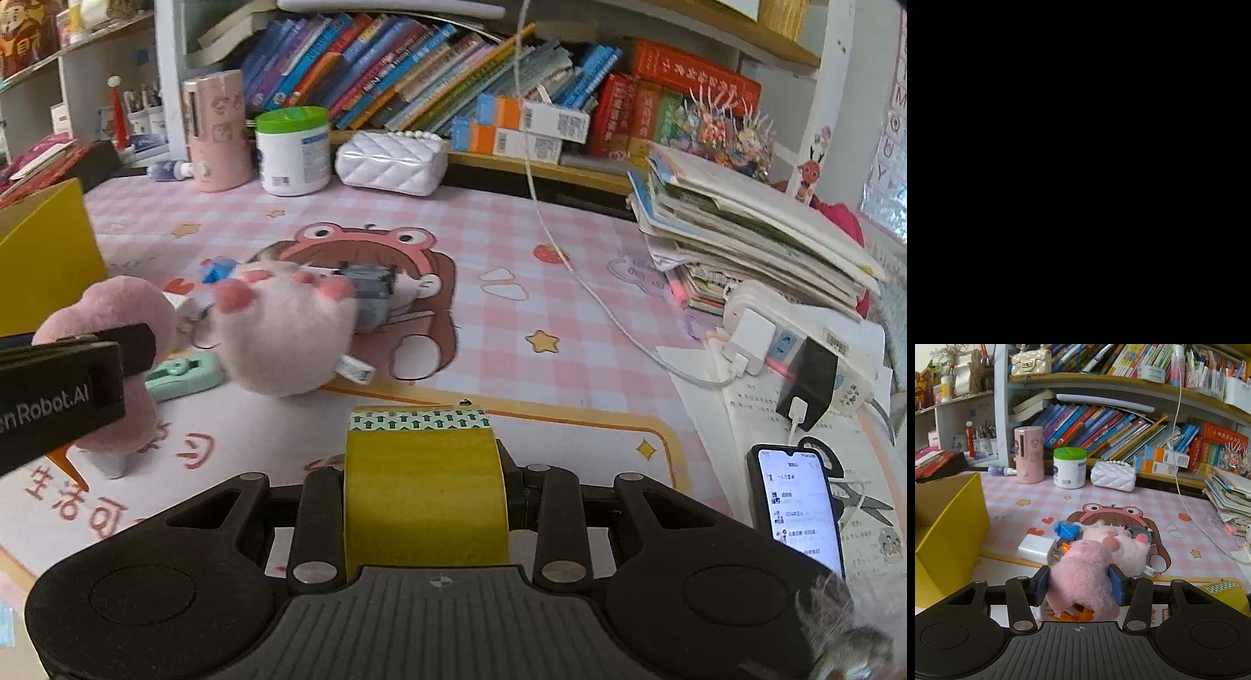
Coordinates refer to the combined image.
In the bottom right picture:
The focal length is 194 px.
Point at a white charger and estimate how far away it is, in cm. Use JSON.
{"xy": [1036, 547], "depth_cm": 29.4}
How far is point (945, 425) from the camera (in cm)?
66.3
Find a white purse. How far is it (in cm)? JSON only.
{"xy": [1113, 476], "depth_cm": 50.2}
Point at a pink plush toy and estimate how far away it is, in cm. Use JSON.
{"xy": [1082, 571], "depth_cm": 12.6}
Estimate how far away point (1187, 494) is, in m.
0.582
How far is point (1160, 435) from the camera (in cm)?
55.2
